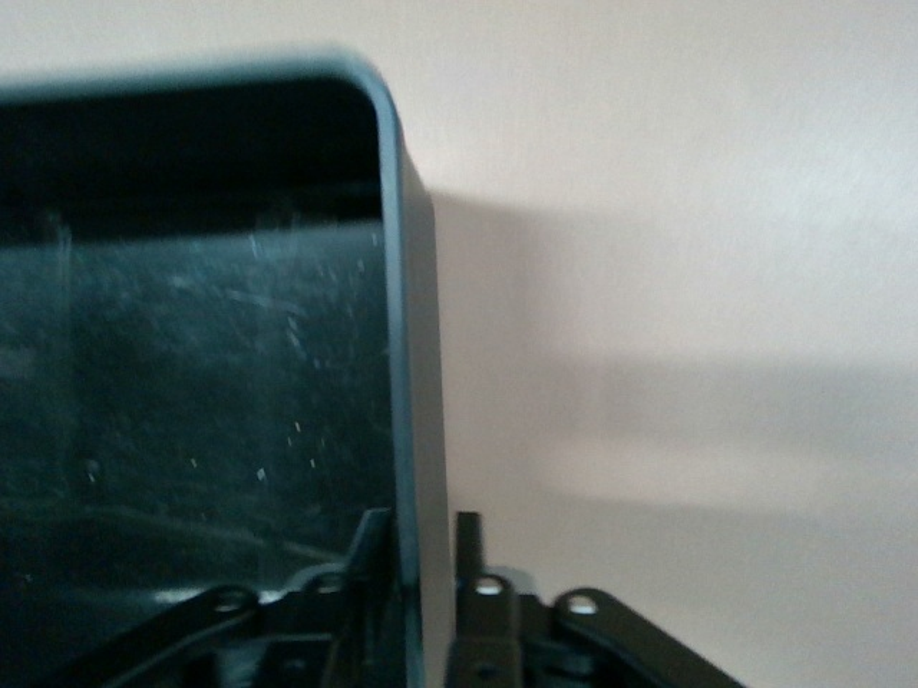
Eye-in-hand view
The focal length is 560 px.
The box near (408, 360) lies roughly 7 cm from the fingertips.
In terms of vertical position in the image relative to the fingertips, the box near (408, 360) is further up.
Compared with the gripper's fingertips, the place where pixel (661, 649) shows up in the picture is lower.
